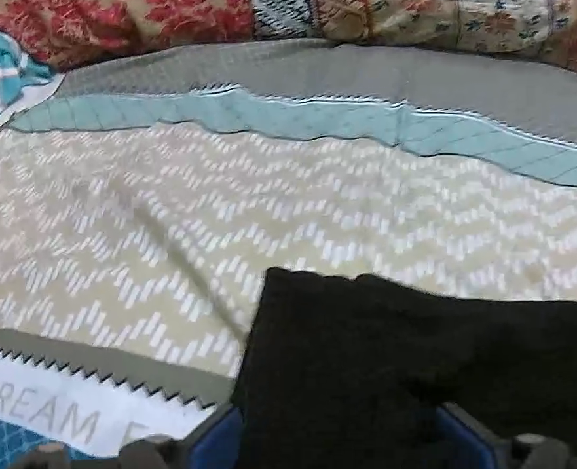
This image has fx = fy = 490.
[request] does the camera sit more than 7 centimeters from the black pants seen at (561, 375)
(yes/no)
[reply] Yes.
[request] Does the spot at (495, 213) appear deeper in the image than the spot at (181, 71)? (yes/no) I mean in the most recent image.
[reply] No.
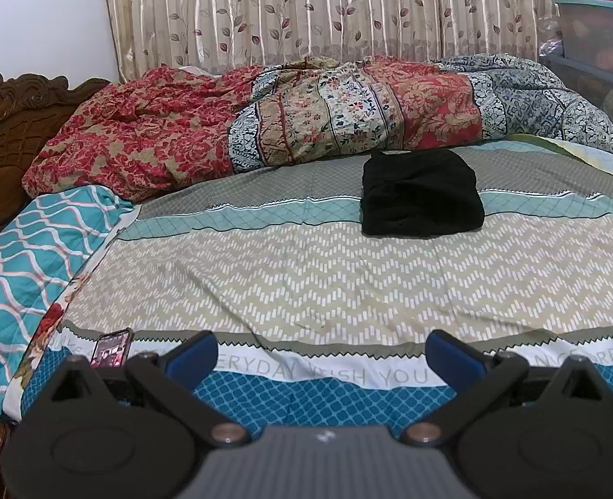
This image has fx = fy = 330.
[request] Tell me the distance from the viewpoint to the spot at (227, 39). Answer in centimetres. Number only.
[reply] 118.0
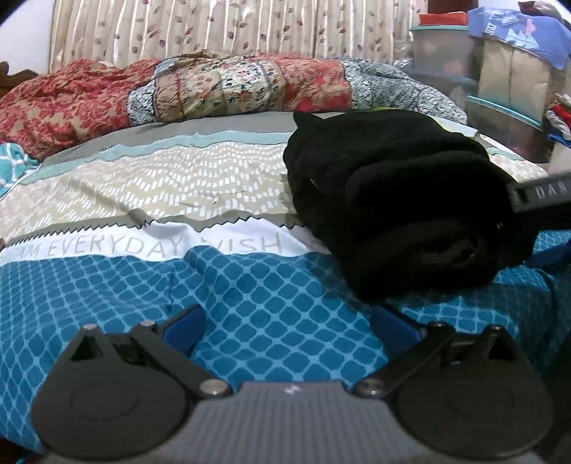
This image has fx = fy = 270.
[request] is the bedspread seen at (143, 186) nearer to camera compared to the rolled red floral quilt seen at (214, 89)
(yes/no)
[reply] Yes.
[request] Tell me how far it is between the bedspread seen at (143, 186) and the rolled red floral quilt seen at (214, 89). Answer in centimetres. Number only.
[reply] 46.1
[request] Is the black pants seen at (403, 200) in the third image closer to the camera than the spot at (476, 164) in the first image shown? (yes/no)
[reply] Yes.
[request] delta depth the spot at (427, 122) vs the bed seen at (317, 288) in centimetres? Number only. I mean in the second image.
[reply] 27.3
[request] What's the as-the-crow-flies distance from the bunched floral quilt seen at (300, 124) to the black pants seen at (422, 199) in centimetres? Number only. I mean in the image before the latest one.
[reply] 39.1
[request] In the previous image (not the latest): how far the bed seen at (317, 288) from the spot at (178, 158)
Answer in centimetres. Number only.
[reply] 56.4
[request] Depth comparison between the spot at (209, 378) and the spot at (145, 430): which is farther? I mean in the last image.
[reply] spot at (209, 378)
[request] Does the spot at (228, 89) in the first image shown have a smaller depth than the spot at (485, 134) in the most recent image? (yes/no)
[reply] Yes.
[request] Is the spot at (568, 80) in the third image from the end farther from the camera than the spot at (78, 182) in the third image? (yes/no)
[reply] Yes.
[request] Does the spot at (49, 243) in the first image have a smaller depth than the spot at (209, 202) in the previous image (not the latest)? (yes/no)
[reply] Yes.
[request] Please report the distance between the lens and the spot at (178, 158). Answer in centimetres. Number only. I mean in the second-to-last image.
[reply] 79.0
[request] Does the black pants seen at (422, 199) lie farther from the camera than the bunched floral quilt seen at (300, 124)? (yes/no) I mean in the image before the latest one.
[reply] No.
